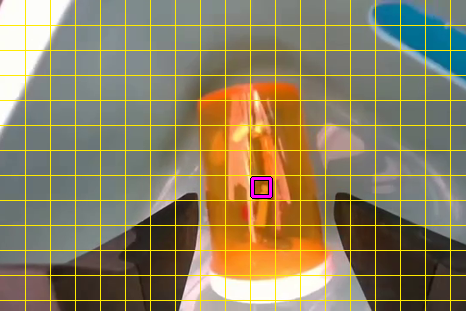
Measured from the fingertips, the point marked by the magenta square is 0.022 m away.
